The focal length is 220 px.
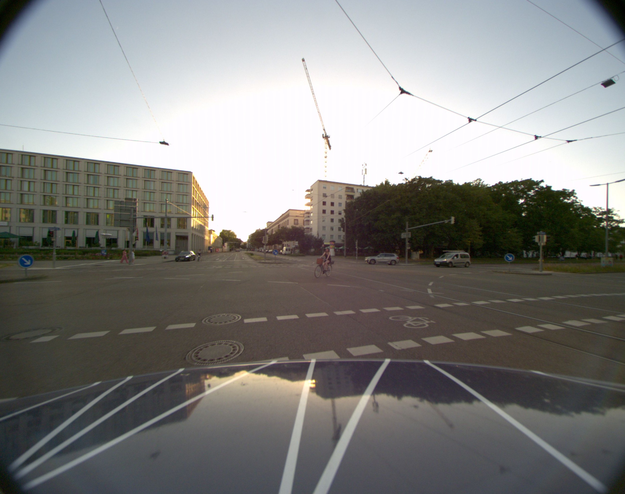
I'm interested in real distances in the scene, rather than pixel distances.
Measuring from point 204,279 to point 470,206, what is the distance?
168ft

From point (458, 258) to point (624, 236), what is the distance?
74.9 metres

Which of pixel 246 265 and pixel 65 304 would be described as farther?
pixel 246 265

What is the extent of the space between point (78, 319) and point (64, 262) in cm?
2737

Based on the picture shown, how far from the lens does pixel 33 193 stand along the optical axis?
4981 cm

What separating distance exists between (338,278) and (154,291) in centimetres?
904

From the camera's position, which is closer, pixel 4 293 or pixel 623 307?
pixel 623 307

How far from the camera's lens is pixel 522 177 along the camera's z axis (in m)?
50.7

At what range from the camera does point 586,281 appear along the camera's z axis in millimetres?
14217

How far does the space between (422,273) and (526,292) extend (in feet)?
24.4

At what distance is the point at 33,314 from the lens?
18.4ft

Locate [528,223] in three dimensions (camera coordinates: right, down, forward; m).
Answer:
(44.68, -5.32, 45.62)

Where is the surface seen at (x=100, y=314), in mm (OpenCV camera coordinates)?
(-5417, 1661, 5586)

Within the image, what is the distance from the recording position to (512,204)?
4899 cm

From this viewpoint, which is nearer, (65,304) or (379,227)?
(65,304)

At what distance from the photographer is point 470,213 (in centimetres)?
4738

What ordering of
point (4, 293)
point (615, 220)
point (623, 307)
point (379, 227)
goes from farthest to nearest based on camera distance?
point (615, 220) → point (379, 227) → point (4, 293) → point (623, 307)

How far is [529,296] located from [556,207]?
58.2 m

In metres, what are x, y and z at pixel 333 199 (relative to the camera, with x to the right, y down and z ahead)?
(6.48, -16.66, 73.81)

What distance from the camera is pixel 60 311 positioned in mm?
5931

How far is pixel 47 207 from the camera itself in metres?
50.6

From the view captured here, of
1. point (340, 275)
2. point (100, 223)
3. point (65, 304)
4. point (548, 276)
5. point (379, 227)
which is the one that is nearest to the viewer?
point (65, 304)

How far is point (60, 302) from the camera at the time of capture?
681 centimetres
